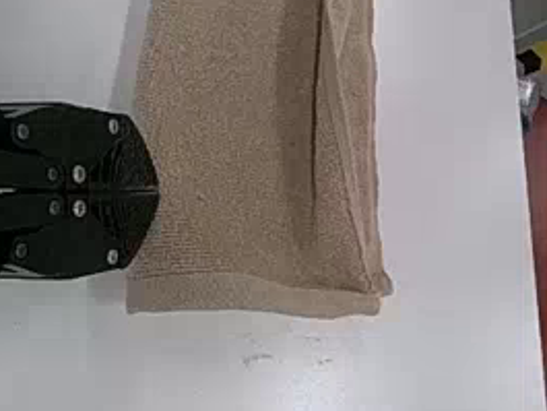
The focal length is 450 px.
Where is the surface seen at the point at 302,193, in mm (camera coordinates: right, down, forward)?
(19, -8, 281)

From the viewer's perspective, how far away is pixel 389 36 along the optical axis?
359 millimetres

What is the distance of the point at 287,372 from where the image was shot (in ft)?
0.851

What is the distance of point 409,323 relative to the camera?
32.0 centimetres

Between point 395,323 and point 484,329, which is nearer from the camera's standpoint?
point 395,323

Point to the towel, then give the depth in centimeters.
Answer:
[226,129], 25.8 centimeters

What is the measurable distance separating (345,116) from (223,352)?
0.165 meters

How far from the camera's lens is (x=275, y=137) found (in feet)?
0.905

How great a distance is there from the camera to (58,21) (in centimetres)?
21.6

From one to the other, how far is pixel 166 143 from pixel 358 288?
0.482 ft

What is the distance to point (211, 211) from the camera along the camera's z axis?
0.245 metres

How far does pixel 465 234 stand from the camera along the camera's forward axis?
375 mm

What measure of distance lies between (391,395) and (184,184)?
0.196m

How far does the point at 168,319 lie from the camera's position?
0.228 m

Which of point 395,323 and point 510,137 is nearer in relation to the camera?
point 395,323

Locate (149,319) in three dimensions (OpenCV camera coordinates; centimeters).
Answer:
(-5.9, 5.5, 22.4)

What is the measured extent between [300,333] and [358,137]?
134mm

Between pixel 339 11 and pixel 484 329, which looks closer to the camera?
pixel 339 11
